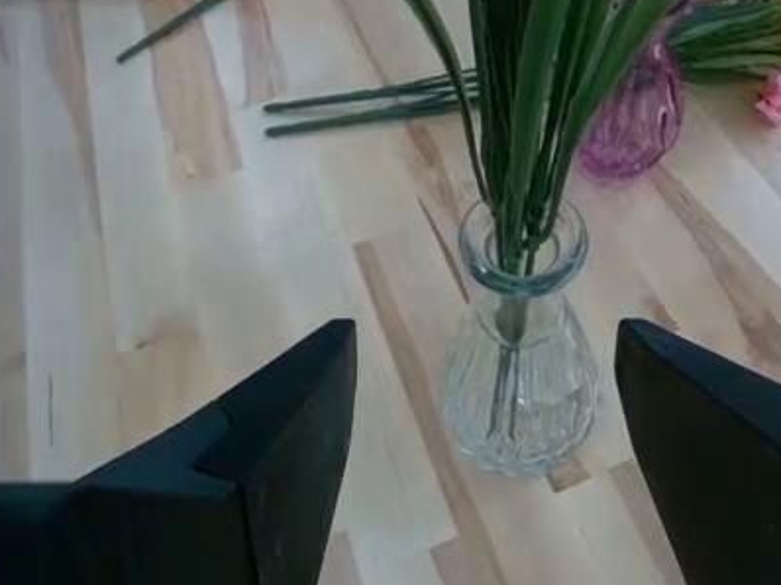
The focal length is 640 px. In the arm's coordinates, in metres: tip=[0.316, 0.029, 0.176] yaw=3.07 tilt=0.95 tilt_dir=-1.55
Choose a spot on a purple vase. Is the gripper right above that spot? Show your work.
Purple vase: at (634, 128)
Spot straight below the gripper: (528, 532)
Error right in the picture ≈ 0.068 m
Error up in the picture ≈ 0.184 m
Picture right, in the arm's axes = (cos(yaw), sin(yaw)) = (cos(3.07), sin(3.07)) = (-0.997, 0.072)
Picture up, in the arm's axes = (-sin(yaw), cos(yaw)) = (-0.072, -0.997)
Move = error right * picture right + error up * picture up = 0.068 * (-0.997, 0.072) + 0.184 * (-0.072, -0.997) = (-0.081, -0.179) m
New position = tip + move = (0.316, 0.029) + (-0.081, -0.179) = (0.235, -0.150) m
Length of the move = sqrt((-0.081)^2 + (-0.179)^2) = 0.196 m
Lined up (within 0.02 m)? 0.196 >= 0.02, so no
